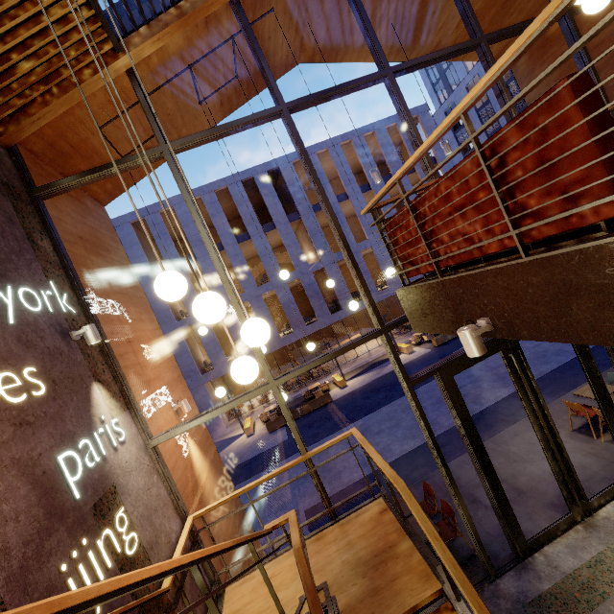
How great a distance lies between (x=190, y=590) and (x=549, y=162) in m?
5.74

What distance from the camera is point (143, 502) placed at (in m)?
3.82

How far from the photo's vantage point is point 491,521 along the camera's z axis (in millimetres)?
6176

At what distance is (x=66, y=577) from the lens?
2461mm

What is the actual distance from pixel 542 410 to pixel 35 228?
8.49 m

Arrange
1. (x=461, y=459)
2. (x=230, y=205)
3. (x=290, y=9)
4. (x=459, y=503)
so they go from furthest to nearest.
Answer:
1. (x=230, y=205)
2. (x=461, y=459)
3. (x=290, y=9)
4. (x=459, y=503)

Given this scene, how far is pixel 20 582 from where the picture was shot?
213cm

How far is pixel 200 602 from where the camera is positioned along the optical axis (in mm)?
1558

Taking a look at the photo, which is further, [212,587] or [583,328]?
[212,587]

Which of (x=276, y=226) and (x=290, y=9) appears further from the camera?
(x=276, y=226)

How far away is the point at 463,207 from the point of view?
2.53m

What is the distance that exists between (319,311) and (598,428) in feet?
53.7

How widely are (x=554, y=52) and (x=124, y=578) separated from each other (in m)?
12.5

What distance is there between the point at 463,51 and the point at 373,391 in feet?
47.2

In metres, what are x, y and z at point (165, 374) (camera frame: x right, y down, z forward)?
(-2.94, 1.40, 6.37)

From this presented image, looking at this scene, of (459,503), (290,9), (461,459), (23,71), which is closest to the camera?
(23,71)

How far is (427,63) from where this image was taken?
5504mm

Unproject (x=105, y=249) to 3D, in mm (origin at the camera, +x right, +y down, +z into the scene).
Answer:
(-4073, -1151, 6191)

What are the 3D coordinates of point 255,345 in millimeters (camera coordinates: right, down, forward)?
(-328, 248, 1961)

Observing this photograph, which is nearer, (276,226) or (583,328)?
(583,328)

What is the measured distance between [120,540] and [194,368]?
18.6 m

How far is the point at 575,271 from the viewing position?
1.78 meters

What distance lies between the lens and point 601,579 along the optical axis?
4.55 meters
